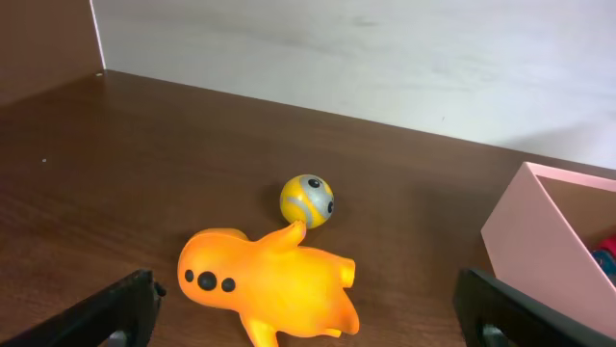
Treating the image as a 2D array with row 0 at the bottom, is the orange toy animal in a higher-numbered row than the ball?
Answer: no
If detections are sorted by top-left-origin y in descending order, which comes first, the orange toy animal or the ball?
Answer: the orange toy animal
